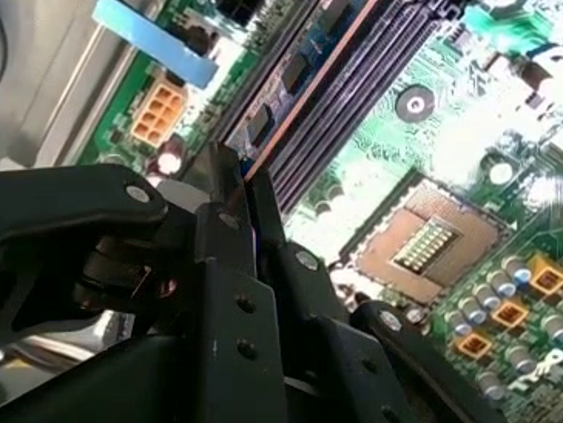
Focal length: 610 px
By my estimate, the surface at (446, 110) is 19.7cm from the camera.
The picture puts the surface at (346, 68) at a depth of 17.9cm.
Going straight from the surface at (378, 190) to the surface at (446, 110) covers 3.3cm.
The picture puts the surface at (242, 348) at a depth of 8.3cm.
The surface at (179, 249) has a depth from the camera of 11.3cm.
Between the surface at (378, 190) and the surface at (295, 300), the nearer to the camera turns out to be the surface at (295, 300).
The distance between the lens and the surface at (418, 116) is 19.6cm.
